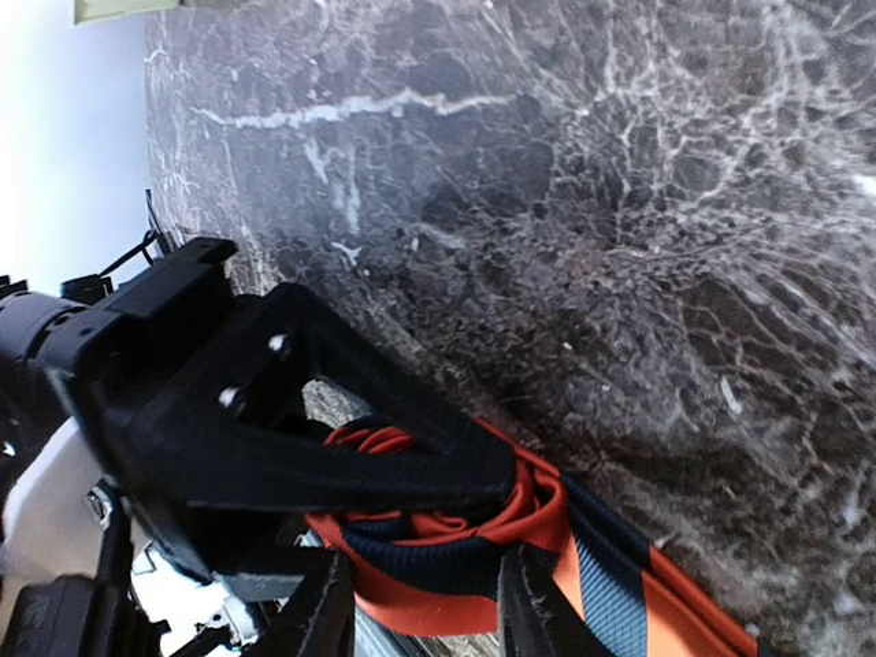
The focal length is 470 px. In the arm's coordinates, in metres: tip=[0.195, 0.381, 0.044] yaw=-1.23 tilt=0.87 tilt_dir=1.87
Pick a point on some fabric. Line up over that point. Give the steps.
Fabric: pixel (427, 567)
Spot straight below the gripper: (531, 494)
Error right in the image ≈ 0.003 m
Error up in the image ≈ 0.004 m
Image right, in the arm's axes = (cos(yaw), sin(yaw)) = (cos(-1.23), sin(-1.23)) = (0.334, -0.942)
Image up, in the arm's axes = (-sin(yaw), cos(yaw)) = (0.942, 0.334)
Move = error right × image right + error up × image up = 0.003 × (0.334, -0.942) + 0.004 × (0.942, 0.334) = (0.005, -0.001) m
Goal = tip + move = (0.195, 0.381) + (0.005, -0.001) = (0.200, 0.380) m
Distance to move = √(0.005² + (-0.001)²) = 0.005 m
Lined up already (within 0.02 m)? 0.005 < 0.02, so yes
